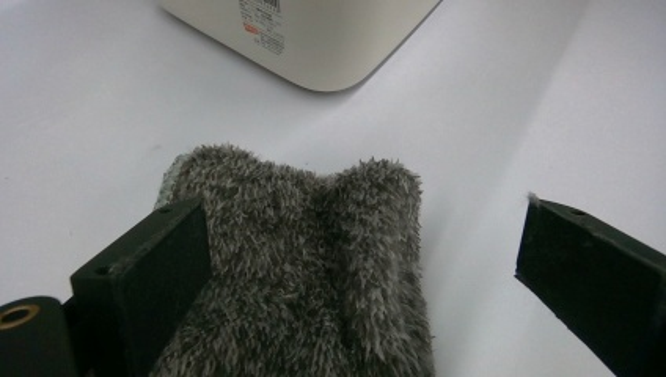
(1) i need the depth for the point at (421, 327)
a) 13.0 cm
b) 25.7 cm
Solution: a) 13.0 cm
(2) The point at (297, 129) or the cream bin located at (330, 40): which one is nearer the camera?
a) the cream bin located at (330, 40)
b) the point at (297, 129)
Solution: a) the cream bin located at (330, 40)
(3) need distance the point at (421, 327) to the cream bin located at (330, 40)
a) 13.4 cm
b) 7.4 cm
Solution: a) 13.4 cm
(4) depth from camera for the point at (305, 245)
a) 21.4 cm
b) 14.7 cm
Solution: b) 14.7 cm
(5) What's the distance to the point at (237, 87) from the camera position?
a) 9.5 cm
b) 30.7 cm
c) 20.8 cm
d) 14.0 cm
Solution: c) 20.8 cm
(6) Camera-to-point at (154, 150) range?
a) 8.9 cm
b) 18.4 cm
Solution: b) 18.4 cm
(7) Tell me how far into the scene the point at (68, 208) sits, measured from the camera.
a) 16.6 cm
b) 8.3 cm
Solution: a) 16.6 cm
